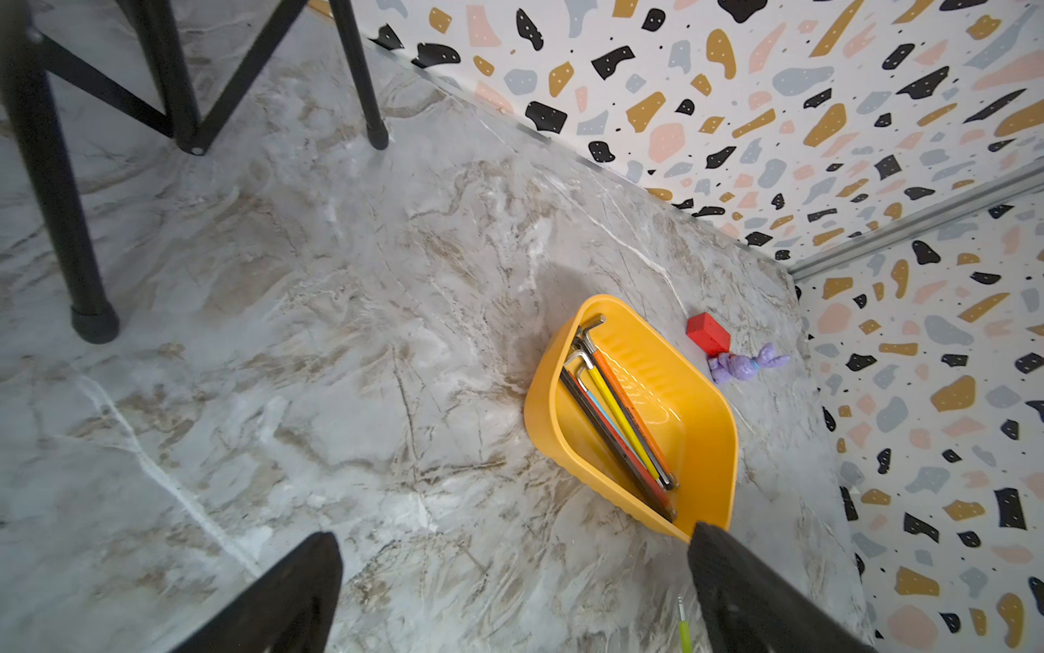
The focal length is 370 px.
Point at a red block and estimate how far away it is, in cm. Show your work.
Location: (704, 332)
Edge pixels: (691, 318), (726, 351)
Size in the image = √((726 − 691)² + (351 − 318)²) = 48 px
Actual size ≈ 6.4 cm
Distance = focal length × actual size ÷ size in the image = 370 × 6.4 ÷ 48 = 49.3 cm
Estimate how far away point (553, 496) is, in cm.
35.0
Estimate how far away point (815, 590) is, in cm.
52.2
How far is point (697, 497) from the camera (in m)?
0.402
